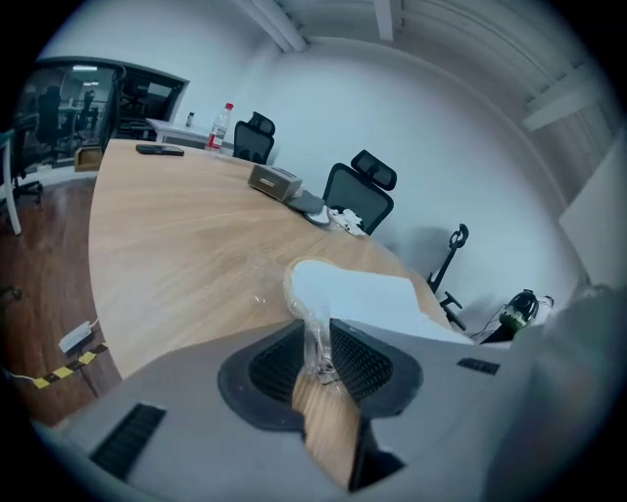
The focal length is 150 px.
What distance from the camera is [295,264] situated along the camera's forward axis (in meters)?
0.204

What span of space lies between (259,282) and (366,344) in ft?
0.401

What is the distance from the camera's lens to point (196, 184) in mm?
242

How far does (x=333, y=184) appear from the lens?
0.952 m

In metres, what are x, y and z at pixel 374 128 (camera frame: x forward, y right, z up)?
(1.162, 0.580, 1.188)

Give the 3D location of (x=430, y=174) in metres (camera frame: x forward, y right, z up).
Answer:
(1.096, 1.079, 0.710)

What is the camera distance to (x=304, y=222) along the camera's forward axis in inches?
15.10

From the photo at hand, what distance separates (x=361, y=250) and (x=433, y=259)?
1.356m

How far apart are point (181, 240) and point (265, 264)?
0.335 feet

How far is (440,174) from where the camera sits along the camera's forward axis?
3.470 ft

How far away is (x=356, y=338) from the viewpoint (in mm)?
78

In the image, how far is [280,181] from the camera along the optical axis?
38.5 cm

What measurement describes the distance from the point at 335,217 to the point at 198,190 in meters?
0.445

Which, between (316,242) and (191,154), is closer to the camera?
(316,242)

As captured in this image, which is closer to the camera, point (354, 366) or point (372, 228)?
point (354, 366)

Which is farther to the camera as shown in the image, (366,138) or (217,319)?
(366,138)

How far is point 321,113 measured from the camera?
50.52 inches

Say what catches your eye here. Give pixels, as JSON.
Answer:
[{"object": "clear plastic bag", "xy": [318, 337]}]
